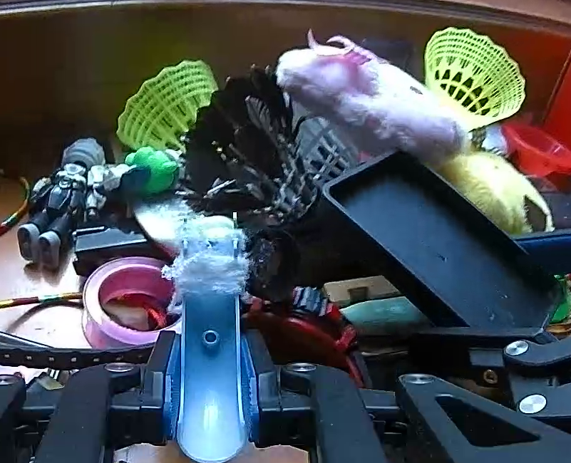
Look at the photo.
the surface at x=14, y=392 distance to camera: 3 in
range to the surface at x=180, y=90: 10 in
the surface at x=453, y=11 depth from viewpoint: 14 in
